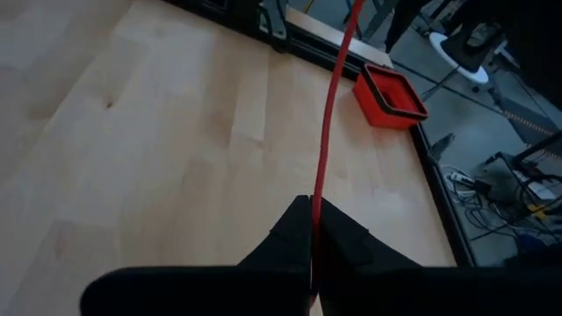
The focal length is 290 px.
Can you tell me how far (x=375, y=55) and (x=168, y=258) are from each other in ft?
2.071

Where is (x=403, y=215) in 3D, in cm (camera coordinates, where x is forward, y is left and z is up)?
(41.0, -17.3, -8.1)

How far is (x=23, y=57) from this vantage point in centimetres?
28.8

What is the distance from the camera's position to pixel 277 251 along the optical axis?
0.064 meters

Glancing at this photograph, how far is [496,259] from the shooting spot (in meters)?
1.731

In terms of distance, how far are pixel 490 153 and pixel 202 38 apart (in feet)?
9.526

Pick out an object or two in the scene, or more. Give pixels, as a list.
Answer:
- red cord [320,180]
- spool [326,130]

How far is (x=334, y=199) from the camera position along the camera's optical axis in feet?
1.209

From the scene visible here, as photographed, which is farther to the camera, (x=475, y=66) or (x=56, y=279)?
(x=475, y=66)

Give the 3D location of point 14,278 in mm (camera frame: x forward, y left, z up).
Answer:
(195, 186, -82)

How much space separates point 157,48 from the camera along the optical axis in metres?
0.381

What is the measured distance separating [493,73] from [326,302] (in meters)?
5.042

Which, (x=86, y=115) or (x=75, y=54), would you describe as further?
(x=75, y=54)

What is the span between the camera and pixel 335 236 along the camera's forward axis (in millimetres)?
72

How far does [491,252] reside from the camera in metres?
1.748

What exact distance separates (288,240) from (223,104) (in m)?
0.331

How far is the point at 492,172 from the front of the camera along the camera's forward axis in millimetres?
2337

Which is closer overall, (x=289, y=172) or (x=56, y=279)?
(x=56, y=279)
